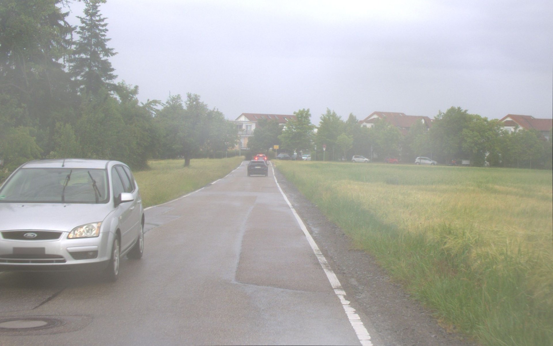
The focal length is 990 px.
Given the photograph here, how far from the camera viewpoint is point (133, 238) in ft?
42.6

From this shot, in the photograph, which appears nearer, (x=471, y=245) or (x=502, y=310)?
(x=502, y=310)

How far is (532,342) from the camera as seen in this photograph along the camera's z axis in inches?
282

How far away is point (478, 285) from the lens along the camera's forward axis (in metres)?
9.69

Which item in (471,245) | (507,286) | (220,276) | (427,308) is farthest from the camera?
(220,276)

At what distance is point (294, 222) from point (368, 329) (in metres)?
14.6

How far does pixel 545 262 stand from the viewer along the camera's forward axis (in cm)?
887

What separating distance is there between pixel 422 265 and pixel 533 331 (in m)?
4.78

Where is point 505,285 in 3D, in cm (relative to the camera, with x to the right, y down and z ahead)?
(207, 103, 884)

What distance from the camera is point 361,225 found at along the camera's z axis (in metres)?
20.1

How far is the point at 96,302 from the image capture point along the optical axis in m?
10.6

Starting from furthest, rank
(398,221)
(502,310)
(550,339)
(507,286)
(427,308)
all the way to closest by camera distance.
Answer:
(398,221)
(427,308)
(507,286)
(502,310)
(550,339)

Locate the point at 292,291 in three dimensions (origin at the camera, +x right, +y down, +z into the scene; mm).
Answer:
(209, 1432, 11691)

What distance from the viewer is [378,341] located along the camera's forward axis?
331 inches

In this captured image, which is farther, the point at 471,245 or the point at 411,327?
the point at 471,245

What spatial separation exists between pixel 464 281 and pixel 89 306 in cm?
390

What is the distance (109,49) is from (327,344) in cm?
7342

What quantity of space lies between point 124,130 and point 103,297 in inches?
2504

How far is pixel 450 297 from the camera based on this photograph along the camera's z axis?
9782mm

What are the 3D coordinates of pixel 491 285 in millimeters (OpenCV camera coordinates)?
(1927, 1017, 8763)

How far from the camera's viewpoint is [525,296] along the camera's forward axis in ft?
27.3

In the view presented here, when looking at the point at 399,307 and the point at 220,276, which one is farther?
the point at 220,276

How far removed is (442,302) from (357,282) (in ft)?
9.85
